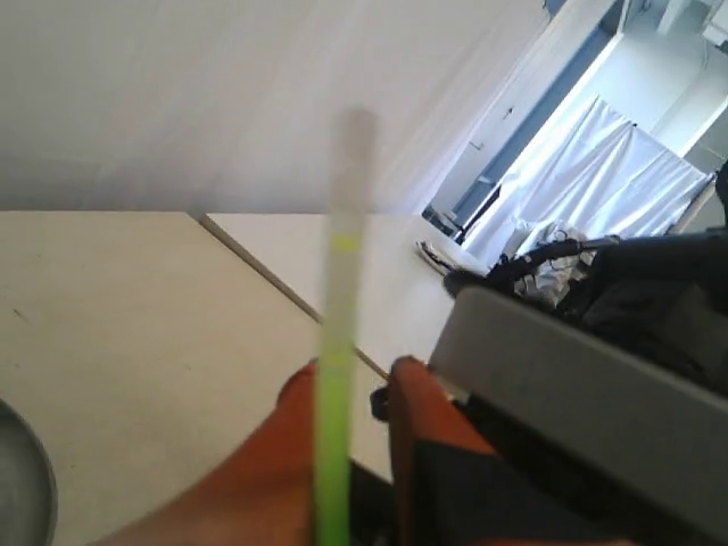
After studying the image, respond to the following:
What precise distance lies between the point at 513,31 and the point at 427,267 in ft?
3.099

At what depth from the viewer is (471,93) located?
2.133 m

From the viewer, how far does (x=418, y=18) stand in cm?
145.6

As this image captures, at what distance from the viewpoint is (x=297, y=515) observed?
6.4cm

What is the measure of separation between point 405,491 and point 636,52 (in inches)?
231.42

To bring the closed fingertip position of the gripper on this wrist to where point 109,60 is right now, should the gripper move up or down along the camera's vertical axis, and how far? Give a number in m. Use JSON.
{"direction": "up", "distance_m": 0.311}

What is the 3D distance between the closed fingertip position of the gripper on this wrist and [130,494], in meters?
0.455

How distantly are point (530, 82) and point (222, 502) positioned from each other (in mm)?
4817

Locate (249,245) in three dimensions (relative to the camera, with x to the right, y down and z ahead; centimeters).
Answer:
(-22.4, -0.5, 110.7)

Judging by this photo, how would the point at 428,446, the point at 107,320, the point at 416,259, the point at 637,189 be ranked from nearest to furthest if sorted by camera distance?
the point at 428,446 < the point at 107,320 < the point at 416,259 < the point at 637,189

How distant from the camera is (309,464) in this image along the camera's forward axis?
7.6 cm

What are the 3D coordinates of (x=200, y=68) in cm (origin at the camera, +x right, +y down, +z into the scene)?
(-28.4, -31.4, 98.9)

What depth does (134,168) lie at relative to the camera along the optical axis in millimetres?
1016

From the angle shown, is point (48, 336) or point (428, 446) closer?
point (428, 446)

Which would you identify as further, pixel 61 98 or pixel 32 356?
pixel 61 98

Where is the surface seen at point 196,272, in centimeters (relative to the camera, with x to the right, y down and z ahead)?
(-26.8, 4.0, 90.2)

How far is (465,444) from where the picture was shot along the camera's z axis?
83 millimetres

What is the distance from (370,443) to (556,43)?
4206 millimetres

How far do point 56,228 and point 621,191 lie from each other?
3.363 metres

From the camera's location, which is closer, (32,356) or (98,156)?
(32,356)

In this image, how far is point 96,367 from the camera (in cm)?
59.2

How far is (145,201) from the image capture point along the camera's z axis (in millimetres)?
1089

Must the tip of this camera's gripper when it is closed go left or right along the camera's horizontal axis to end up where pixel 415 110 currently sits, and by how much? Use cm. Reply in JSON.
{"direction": "right", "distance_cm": 17.1}

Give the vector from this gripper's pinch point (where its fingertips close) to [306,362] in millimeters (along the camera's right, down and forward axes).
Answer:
(-88, 144, 741)

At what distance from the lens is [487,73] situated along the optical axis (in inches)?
84.11

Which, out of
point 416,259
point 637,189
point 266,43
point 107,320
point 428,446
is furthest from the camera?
point 637,189

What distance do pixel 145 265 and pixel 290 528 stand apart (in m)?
0.831
